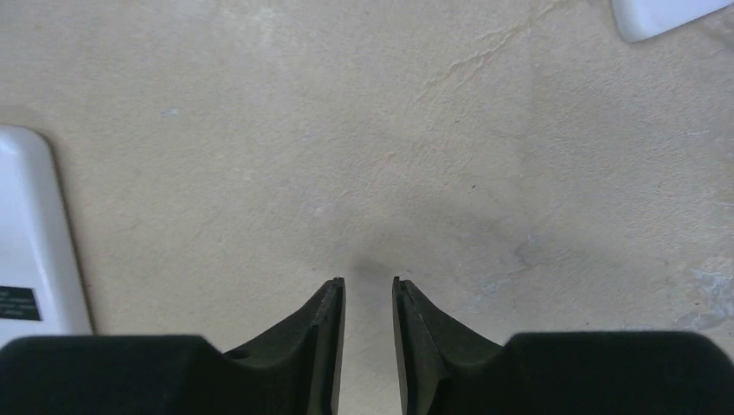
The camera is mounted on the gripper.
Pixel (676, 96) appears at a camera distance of 5.3 in.
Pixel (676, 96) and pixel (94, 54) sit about 8.5 in from each other.
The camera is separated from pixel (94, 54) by 5.5 in.
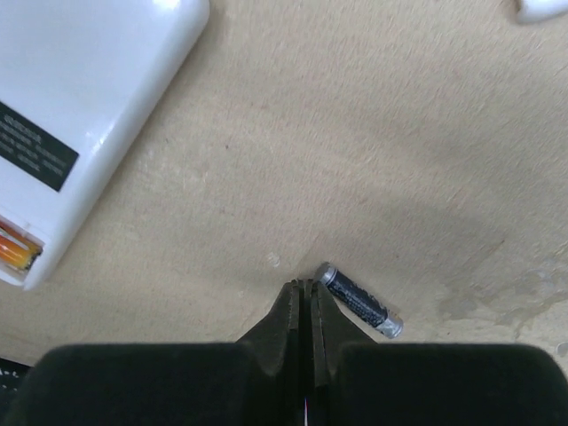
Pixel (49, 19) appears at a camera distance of 4.5 in.
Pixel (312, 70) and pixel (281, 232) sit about 2.4 in from each other.
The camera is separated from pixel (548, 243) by 5.7 in.
